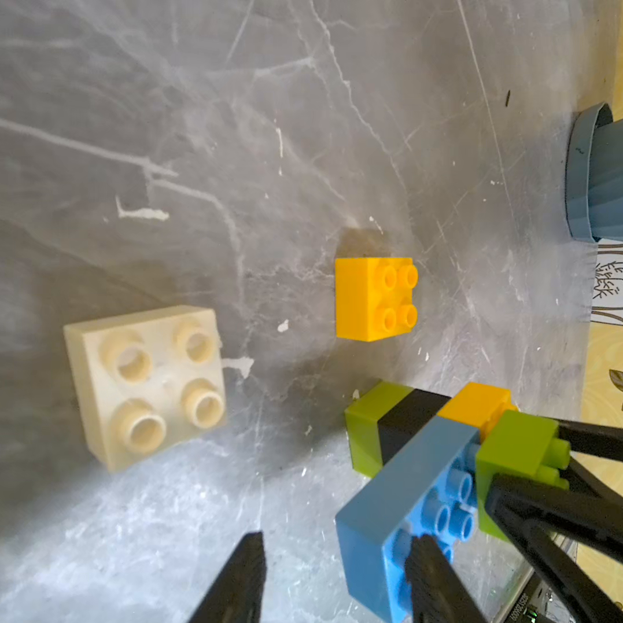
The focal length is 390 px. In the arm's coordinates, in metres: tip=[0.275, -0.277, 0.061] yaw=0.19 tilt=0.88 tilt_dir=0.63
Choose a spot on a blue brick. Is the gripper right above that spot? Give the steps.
Blue brick: pixel (419, 497)
Where the gripper would land: (213, 481)
Offset right in the image: about 0.039 m
Offset up in the image: about 0.000 m
Image right, in the arm's axes = (cos(yaw), sin(yaw)) = (cos(0.19), sin(0.19)) = (0.982, 0.189)
Image up, in the arm's axes = (-sin(yaw), cos(yaw)) = (-0.189, 0.982)
Move = offset right * image right + offset up * image up = 0.039 * (0.982, 0.189) + 0.000 * (-0.189, 0.982) = (0.038, 0.007) m
Target = tip + move = (0.275, -0.277) + (0.038, 0.007) = (0.313, -0.270) m
Length of the move = sqrt(0.038^2 + 0.007^2) = 0.039 m
Lined up (within 0.02 m)? 0.039 >= 0.02, so no
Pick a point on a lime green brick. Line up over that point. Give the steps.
Lime green brick: pixel (384, 396)
Where the gripper would land: (213, 481)
Offset right in the image: about 0.084 m
Offset up in the image: about 0.012 m
Image right, in the arm's axes = (cos(yaw), sin(yaw)) = (cos(0.19), sin(0.19)) = (0.982, 0.189)
Image up, in the arm's axes = (-sin(yaw), cos(yaw)) = (-0.189, 0.982)
Move = offset right * image right + offset up * image up = 0.084 * (0.982, 0.189) + 0.012 * (-0.189, 0.982) = (0.080, 0.028) m
Target = tip + move = (0.275, -0.277) + (0.080, 0.028) = (0.355, -0.249) m
Length of the move = sqrt(0.080^2 + 0.028^2) = 0.085 m
Lined up before the move (within 0.02 m)? 0.085 >= 0.02, so no
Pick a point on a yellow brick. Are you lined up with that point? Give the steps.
Yellow brick: pixel (376, 312)
Where the gripper would land: (213, 481)
Offset right in the image: about 0.063 m
Offset up in the image: about 0.052 m
Image right, in the arm's axes = (cos(yaw), sin(yaw)) = (cos(0.19), sin(0.19)) = (0.982, 0.189)
Image up, in the arm's axes = (-sin(yaw), cos(yaw)) = (-0.189, 0.982)
Move = offset right * image right + offset up * image up = 0.063 * (0.982, 0.189) + 0.052 * (-0.189, 0.982) = (0.052, 0.063) m
Target = tip + move = (0.275, -0.277) + (0.052, 0.063) = (0.327, -0.214) m
Length of the move = sqrt(0.052^2 + 0.063^2) = 0.082 m
Lined up (within 0.02 m)? 0.082 >= 0.02, so no
